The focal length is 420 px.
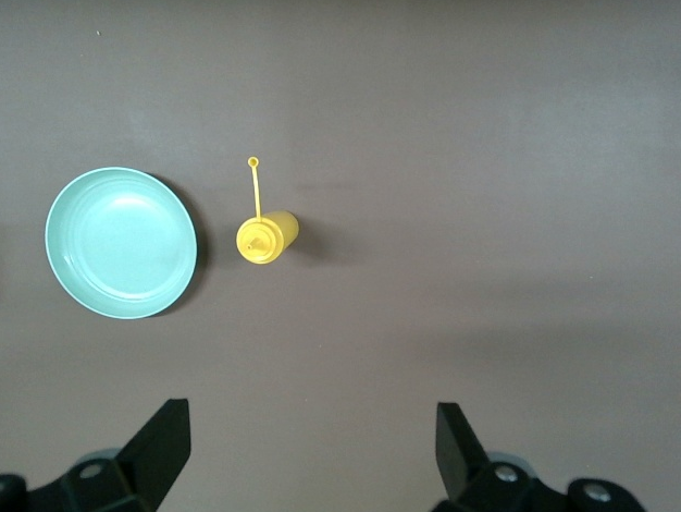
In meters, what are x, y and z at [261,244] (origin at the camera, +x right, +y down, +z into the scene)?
(-0.078, -0.011, 0.416)

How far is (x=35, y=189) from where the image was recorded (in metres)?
0.564

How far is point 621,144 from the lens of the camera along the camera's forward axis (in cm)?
53.4

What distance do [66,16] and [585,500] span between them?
0.692 m

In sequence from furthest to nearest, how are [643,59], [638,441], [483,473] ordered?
[638,441] > [643,59] > [483,473]

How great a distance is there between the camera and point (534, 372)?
0.583m

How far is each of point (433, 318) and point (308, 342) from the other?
0.576 feet

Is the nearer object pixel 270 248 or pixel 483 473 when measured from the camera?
pixel 483 473

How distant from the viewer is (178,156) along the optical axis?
0.552 metres

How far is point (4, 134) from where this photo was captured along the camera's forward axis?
1.821ft

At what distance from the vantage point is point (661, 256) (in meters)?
0.554

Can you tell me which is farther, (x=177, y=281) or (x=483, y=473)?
(x=177, y=281)

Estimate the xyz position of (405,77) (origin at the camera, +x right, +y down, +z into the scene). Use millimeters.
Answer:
(82, -224, 529)

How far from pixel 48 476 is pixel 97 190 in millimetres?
440

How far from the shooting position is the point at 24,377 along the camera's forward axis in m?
0.606

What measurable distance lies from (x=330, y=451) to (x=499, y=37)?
23.74 inches

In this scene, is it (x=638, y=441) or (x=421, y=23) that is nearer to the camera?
(x=421, y=23)

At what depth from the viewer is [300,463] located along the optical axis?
614mm

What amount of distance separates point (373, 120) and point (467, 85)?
0.125 metres

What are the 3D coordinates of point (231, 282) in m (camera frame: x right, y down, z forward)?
(-0.149, 0.036, 0.576)

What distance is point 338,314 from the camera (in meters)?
0.578

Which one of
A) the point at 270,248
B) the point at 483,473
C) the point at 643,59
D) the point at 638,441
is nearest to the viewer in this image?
the point at 483,473

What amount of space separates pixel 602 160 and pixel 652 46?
0.482 ft
